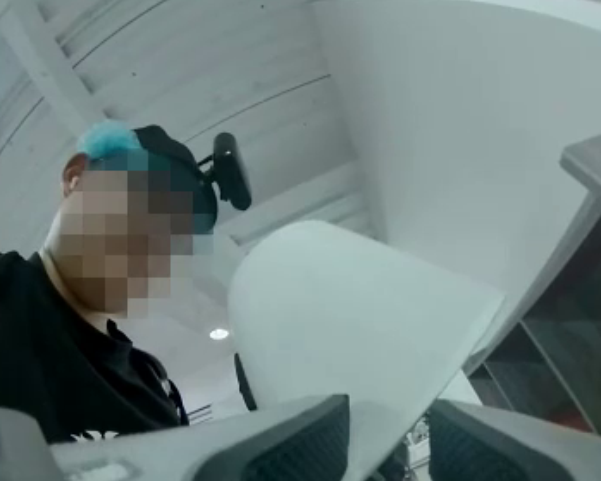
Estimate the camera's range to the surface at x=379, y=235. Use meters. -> It's roughly 2.099 m from the lens.
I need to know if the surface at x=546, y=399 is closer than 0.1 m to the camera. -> no
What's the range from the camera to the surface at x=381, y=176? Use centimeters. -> About 128.7 cm.
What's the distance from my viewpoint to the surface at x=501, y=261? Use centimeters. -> Approximately 49.1 cm.
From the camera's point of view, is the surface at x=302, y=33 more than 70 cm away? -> yes
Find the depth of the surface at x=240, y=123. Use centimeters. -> It's roughly 157.2 cm from the lens.
